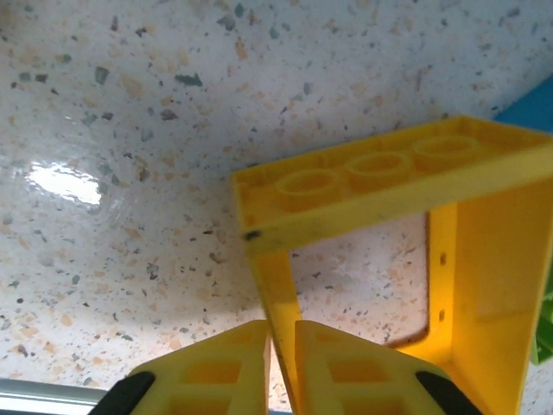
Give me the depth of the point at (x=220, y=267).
9.6cm
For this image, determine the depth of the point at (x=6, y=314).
8.8cm
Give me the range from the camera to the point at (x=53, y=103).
7.0cm
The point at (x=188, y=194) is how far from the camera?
8.5cm
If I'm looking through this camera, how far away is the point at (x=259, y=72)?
7.7cm
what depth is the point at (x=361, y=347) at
7.3cm
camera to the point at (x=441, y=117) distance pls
9.2cm
